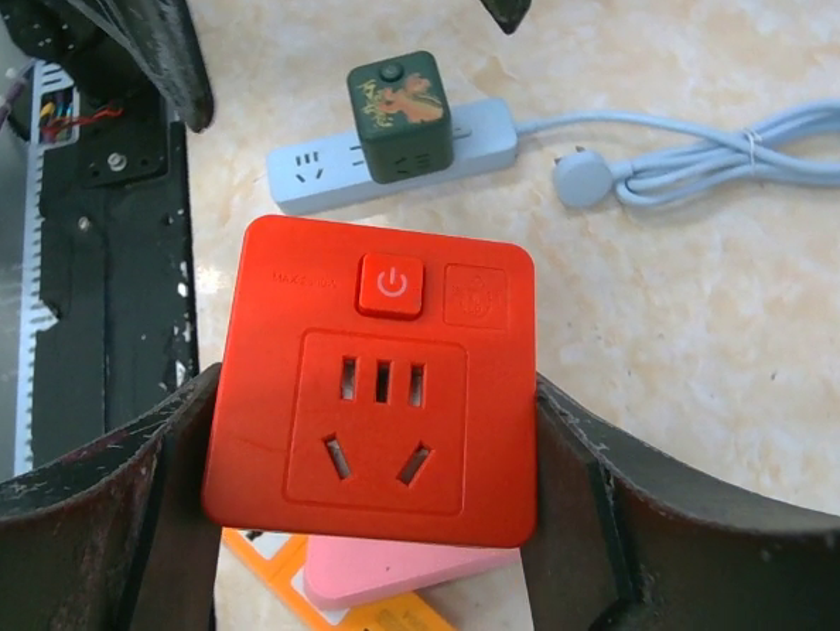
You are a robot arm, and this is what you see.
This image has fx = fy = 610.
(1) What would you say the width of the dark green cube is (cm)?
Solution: 5.7
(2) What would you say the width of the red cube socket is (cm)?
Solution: 5.8
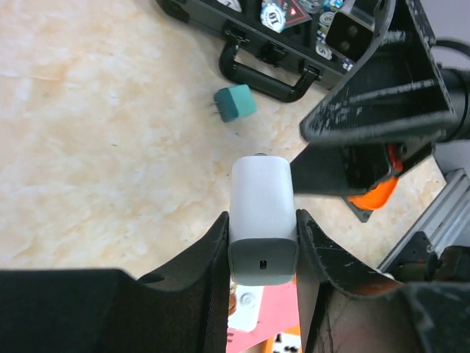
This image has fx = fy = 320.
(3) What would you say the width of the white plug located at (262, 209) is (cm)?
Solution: 2.6
